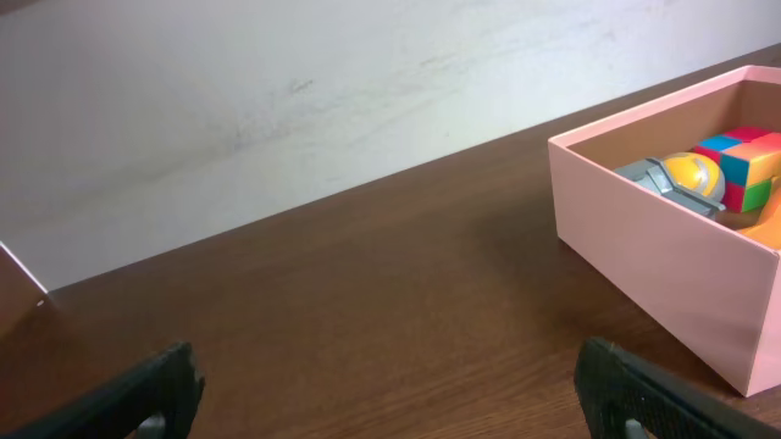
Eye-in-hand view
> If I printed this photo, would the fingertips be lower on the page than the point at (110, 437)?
No.
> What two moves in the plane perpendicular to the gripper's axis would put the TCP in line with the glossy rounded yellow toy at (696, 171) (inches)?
Move the gripper 9.6 inches right and 1.2 inches down.
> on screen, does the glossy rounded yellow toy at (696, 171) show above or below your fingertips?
The glossy rounded yellow toy at (696, 171) appears above the fingertips in the frame.
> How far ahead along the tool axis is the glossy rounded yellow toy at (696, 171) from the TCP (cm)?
22.9 centimetres in the pointing direction.
